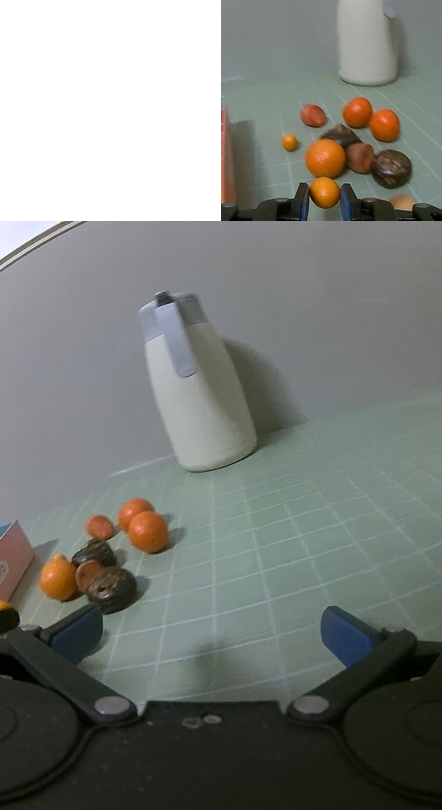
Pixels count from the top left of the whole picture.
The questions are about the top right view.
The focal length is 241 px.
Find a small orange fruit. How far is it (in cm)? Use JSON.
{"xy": [324, 192], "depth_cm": 13.2}
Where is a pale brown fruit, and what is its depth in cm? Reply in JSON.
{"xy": [402, 201], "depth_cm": 17.7}
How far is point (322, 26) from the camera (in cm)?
51.9
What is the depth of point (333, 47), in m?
0.546
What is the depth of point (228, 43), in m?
0.494
